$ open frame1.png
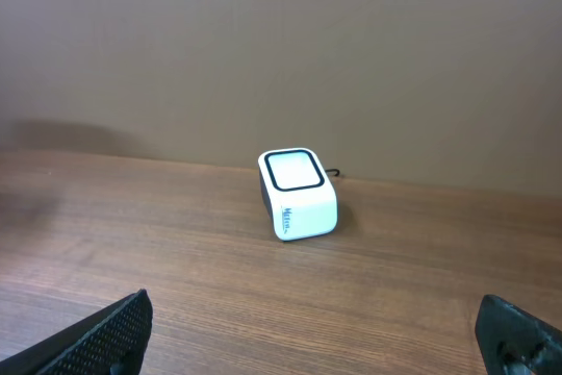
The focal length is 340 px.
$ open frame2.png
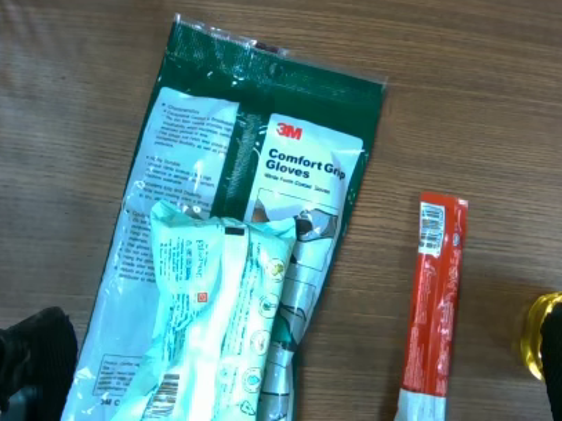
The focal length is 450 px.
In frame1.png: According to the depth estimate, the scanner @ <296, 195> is 17.4 inches from the camera.
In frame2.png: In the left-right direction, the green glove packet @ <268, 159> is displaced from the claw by 1.0 inches to the left.
